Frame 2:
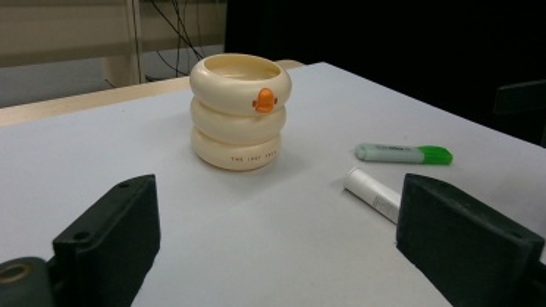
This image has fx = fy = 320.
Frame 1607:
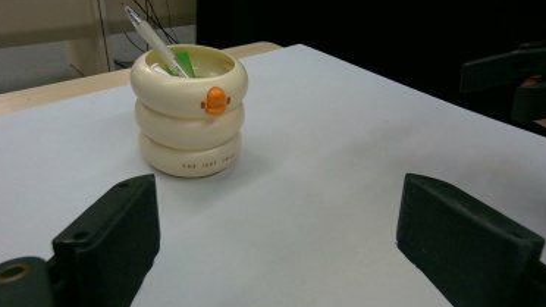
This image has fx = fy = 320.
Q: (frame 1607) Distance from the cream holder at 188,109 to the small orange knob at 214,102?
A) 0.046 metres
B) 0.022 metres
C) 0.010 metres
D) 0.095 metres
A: B
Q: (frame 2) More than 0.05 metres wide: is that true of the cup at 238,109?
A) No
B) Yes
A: B
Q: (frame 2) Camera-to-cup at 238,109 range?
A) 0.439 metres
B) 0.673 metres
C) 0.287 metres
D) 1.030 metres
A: C
